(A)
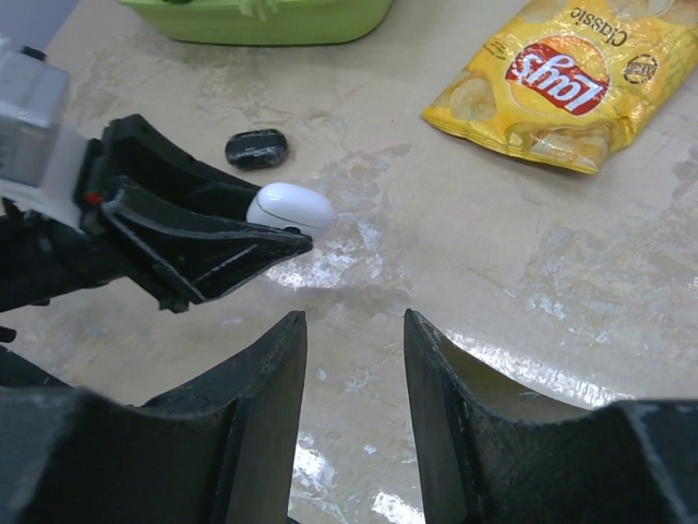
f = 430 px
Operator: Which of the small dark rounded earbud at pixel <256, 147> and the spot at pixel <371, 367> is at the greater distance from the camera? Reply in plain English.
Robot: The small dark rounded earbud at pixel <256, 147> is deeper.
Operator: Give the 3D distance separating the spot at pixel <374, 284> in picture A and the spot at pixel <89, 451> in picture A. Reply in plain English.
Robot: That's roughly 34.1 cm.
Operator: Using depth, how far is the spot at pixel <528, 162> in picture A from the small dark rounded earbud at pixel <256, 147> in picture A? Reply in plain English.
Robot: 25.8 cm or so.
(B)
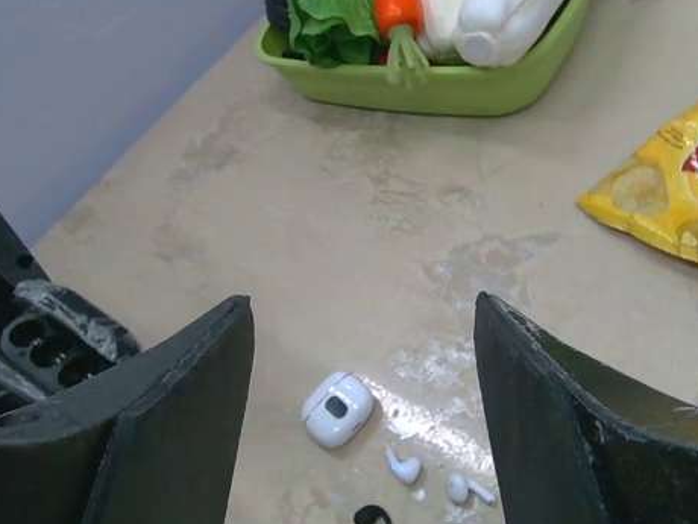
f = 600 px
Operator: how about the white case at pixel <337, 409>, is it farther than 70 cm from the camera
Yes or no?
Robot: no
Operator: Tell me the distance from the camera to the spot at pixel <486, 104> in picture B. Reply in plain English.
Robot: Around 55.7 cm.
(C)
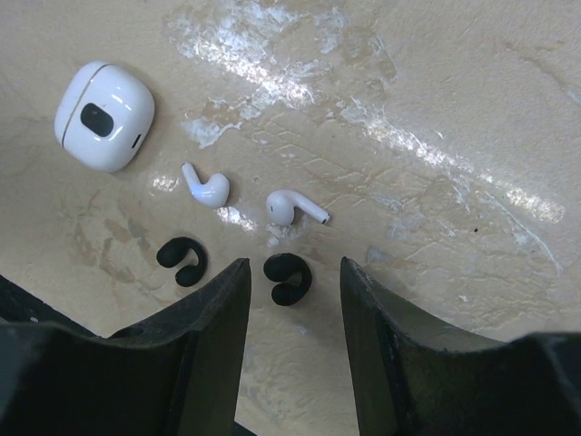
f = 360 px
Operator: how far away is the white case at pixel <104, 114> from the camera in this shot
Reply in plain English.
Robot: I'd estimate 17.6 cm.
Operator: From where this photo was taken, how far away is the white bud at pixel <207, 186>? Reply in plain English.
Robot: 18.0 cm, roughly.
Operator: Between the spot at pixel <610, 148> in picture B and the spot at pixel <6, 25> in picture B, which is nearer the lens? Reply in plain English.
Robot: That would be the spot at pixel <610, 148> in picture B.
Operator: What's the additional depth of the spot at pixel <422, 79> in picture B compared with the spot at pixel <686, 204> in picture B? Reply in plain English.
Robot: Depth difference is 9.1 cm.
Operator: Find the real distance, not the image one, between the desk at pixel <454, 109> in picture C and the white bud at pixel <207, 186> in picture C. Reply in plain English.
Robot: Somewhere around 12.4 cm.
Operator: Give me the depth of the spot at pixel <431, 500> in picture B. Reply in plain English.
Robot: Somewhere near 40.3 cm.
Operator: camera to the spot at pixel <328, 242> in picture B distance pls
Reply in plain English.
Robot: It's 57.0 cm away.
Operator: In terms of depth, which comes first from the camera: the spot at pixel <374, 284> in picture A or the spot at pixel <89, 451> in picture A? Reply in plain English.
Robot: the spot at pixel <89, 451> in picture A
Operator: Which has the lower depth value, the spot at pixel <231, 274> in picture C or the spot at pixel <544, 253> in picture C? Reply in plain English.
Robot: The spot at pixel <231, 274> in picture C is in front.
